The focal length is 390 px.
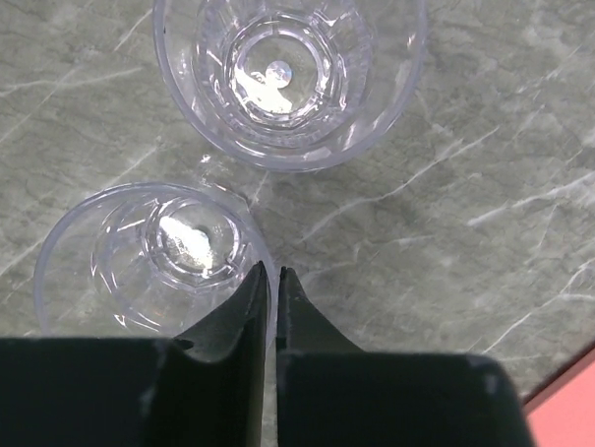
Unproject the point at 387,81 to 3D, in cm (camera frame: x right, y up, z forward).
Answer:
(4.9, 7.7, 21.0)

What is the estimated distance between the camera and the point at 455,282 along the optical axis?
240 mm

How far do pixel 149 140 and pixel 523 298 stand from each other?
0.246 m

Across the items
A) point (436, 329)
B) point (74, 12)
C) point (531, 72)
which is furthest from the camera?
point (436, 329)

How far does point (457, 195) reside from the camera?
228mm

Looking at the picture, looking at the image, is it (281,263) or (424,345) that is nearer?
(281,263)

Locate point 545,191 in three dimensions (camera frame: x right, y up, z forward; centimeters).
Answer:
(14.9, 1.9, 23.2)

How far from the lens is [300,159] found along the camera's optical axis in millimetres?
214

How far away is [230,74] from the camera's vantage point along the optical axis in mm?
201

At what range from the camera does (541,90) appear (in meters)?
0.219

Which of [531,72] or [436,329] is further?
[436,329]

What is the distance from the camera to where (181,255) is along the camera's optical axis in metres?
0.216

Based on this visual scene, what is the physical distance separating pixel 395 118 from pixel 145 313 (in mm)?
182

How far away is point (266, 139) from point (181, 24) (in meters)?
0.071

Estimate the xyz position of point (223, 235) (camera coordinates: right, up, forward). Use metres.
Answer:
(-0.041, -0.007, 0.216)

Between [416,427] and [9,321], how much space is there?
0.859 ft

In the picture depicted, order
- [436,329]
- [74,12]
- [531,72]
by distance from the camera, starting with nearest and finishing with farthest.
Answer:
[74,12] < [531,72] < [436,329]

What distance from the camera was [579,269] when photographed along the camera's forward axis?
9.70 inches

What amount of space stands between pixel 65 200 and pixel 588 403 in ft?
1.191

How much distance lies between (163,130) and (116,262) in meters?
0.079

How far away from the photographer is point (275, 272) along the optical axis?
226 mm

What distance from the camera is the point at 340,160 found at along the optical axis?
217 mm

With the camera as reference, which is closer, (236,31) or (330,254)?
(236,31)
